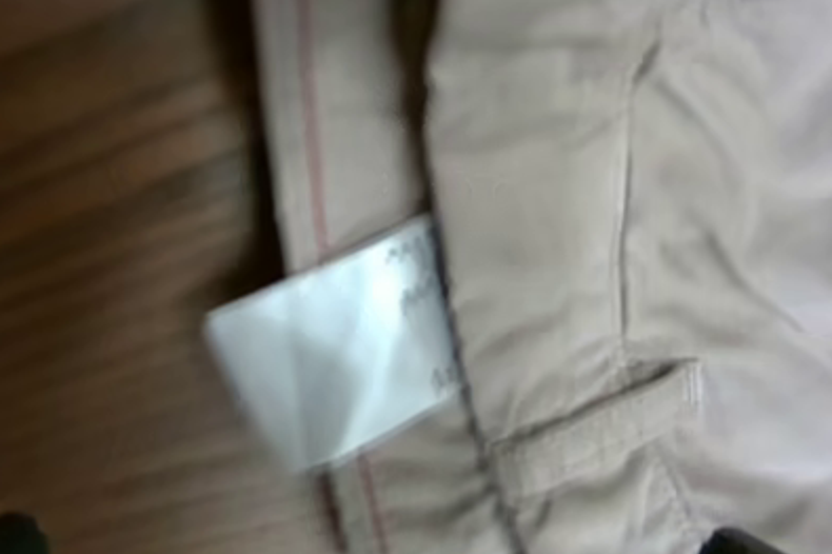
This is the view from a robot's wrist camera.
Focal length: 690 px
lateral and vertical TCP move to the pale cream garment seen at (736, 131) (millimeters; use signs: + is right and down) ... 71, -45
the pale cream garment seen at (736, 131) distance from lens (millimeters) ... 133
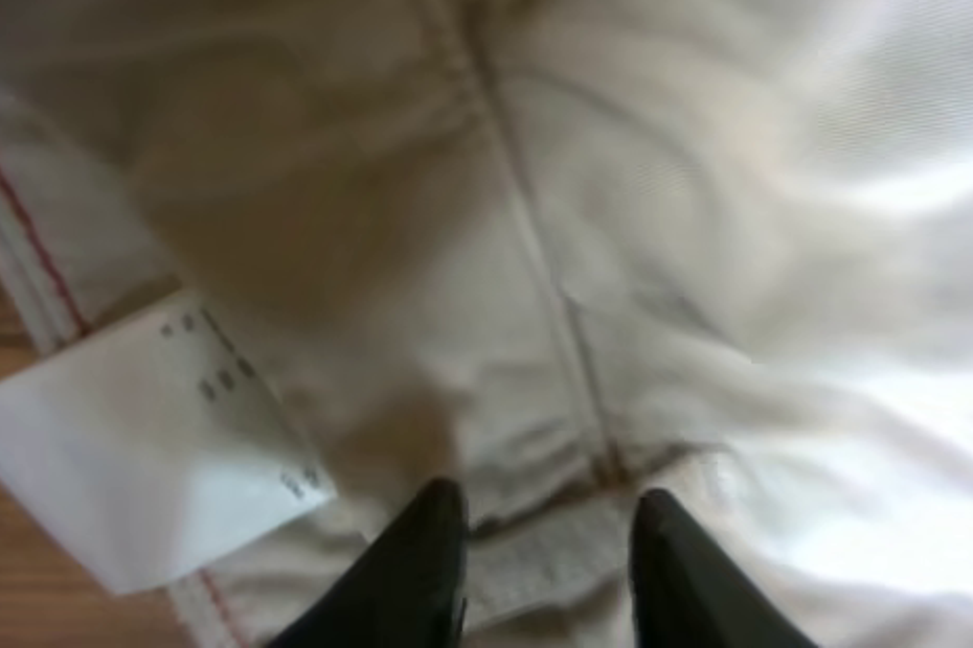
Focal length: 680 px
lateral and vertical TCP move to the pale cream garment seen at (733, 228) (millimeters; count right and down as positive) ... 26, -36
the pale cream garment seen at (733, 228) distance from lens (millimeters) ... 95
